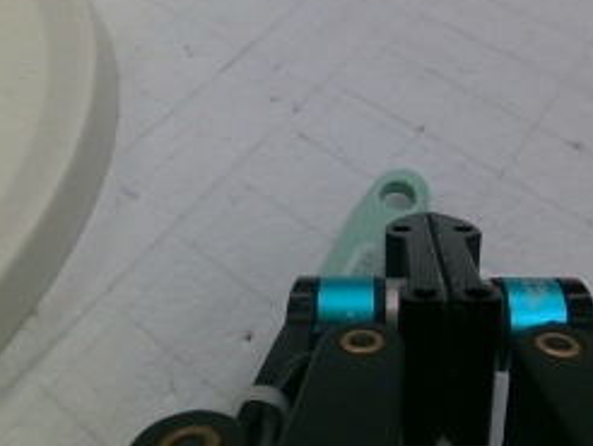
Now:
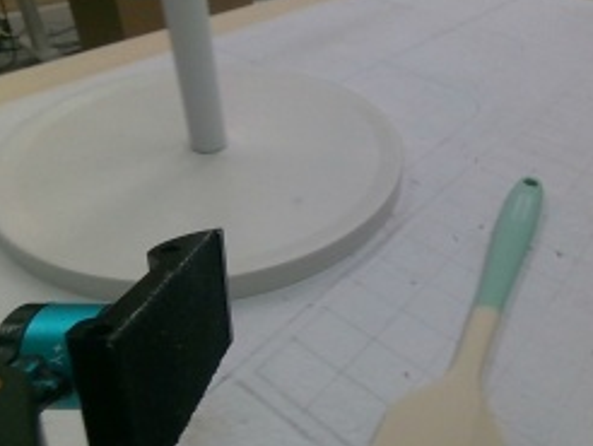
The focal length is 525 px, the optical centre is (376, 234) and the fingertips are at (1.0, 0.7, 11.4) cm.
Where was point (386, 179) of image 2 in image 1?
[25, 206]
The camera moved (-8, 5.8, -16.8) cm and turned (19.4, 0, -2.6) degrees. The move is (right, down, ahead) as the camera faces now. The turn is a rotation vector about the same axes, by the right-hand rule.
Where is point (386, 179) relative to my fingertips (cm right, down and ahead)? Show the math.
In image 1: (25, 206)
Lens distortion: small
With the camera's turn undone = (25, 206) rotated by (-19.4, 0, 2.6) degrees = (10, 371)
Disparity in x = 10 - 386 = -376 px
Pixels from centre = 10 - 376 = -366 px
Depth = (focal length * move right - pixels from centre * move ahead) / disparity = (525 * (-8) - (-366) * (-16.8)) / (-376) = (-4200 - 6148.8) / (-376) = -10348.8 / (-376) = 27.5 cm
Right of the camera = (x - centre x) * depth / focal length = (386 - 376) * 27.5 / 525 = 0.5 cm
Down from the camera = (y - centre y) * depth / focal length = (179 - 234) * 27.5 / 525 = -2.9 cm
From the fingertips = (right, down, depth) - fingertips = (0.5, -2.9, 27.5) - (1.0, 0.7, 11.4) = (-0.5, -3.6, 16.1) cm
Between the fingers? no
